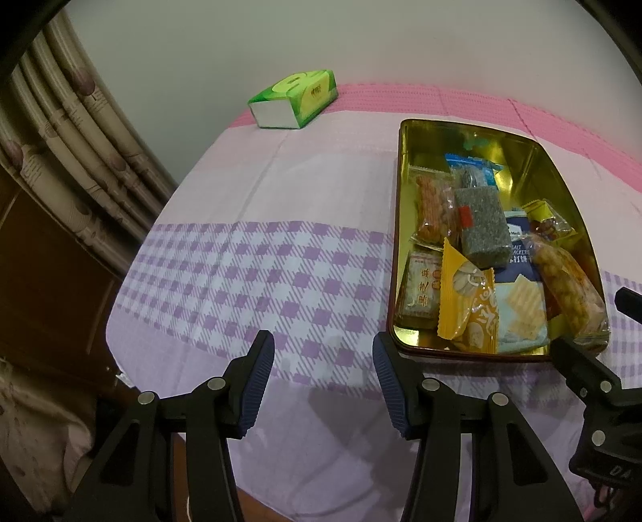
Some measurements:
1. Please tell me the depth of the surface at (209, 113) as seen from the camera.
Approximately 54.1 cm.
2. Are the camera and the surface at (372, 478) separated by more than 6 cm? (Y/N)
Y.
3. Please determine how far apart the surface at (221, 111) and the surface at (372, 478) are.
Approximately 76.6 cm.
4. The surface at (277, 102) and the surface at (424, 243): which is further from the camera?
The surface at (277, 102).
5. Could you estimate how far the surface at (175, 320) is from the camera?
Approximately 21.6 cm.
